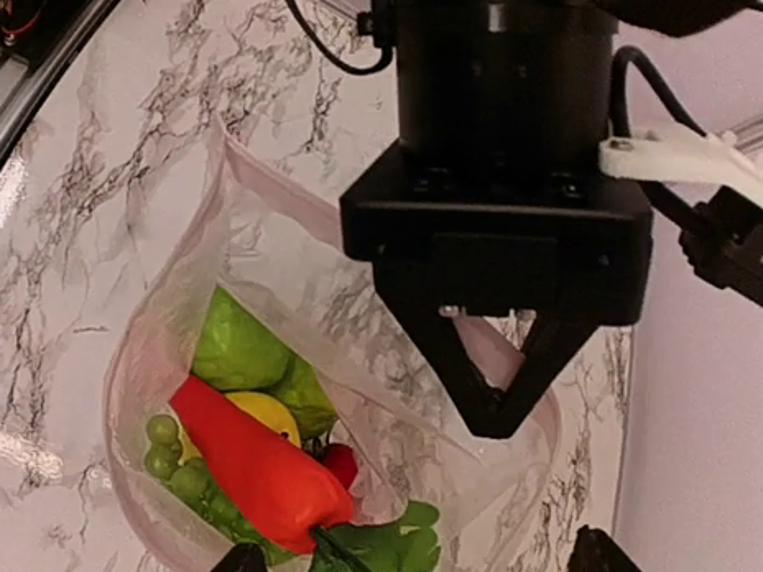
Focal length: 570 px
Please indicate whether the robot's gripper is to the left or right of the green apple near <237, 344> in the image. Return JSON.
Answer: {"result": "right"}
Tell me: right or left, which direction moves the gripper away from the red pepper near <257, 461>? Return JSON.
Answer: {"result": "right"}
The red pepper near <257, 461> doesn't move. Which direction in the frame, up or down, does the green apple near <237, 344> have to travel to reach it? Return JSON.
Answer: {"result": "down"}
